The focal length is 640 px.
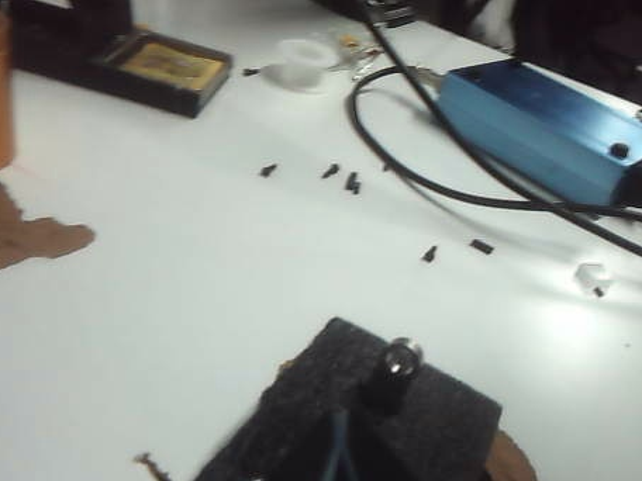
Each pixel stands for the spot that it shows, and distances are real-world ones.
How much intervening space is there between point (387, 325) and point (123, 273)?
116 mm

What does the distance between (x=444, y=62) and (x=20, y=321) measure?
44.1 cm

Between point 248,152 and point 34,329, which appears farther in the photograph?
point 248,152

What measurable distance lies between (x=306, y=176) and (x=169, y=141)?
8.0cm

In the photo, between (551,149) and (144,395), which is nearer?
(144,395)

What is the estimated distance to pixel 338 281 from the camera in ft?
0.975

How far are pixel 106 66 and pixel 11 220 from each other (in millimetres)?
138

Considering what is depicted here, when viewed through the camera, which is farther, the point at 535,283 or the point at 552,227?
the point at 552,227

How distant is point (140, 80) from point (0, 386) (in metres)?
0.222

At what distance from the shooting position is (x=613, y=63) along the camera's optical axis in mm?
2827

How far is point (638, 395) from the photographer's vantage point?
27.3 cm

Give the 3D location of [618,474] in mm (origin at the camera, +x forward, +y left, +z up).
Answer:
(236, -113, -89)

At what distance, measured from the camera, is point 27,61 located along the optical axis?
39.3 centimetres

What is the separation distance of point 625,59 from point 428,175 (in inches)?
114.10

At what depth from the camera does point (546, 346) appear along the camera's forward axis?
0.943 feet

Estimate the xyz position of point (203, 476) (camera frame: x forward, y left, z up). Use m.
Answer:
(0.175, 0.033, -0.065)

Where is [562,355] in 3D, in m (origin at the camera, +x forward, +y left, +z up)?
(0.285, -0.109, -0.052)

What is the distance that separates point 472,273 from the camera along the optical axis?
322 mm

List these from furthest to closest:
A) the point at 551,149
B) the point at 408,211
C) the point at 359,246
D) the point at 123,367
the point at 551,149
the point at 408,211
the point at 359,246
the point at 123,367

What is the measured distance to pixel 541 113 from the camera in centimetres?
41.6

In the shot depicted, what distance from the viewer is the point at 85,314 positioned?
0.253 m

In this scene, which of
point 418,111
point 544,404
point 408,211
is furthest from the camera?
point 418,111

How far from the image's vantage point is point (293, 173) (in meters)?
0.367
